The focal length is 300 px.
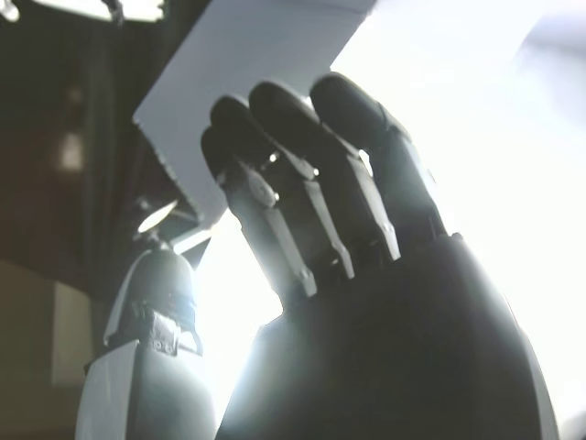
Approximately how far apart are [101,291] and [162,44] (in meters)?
0.707

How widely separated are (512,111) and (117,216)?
913mm

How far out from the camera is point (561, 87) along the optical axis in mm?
302

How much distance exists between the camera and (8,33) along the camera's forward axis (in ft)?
1.936

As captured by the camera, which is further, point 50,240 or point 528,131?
point 50,240

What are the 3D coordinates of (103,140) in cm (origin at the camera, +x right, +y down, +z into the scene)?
(-52.0, -23.1, 74.4)

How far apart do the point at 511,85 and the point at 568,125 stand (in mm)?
82

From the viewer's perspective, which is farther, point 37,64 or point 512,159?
point 37,64

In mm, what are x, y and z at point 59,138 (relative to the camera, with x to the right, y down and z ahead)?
(-606, -228, 711)

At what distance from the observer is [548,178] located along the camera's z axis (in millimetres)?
295

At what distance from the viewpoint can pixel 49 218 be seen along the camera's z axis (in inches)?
30.51

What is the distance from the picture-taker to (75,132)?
28.18 inches

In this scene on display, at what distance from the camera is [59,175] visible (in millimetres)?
743

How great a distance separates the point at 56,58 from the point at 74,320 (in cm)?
183.2

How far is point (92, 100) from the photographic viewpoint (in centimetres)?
70.1

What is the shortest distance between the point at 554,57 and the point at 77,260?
3.592 ft

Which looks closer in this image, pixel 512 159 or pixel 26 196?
pixel 512 159

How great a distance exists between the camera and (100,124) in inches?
28.60

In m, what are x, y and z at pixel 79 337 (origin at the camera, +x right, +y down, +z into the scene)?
(-1.451, 0.644, 1.848)

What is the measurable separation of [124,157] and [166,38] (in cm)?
30.4

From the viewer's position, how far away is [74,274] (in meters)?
0.855
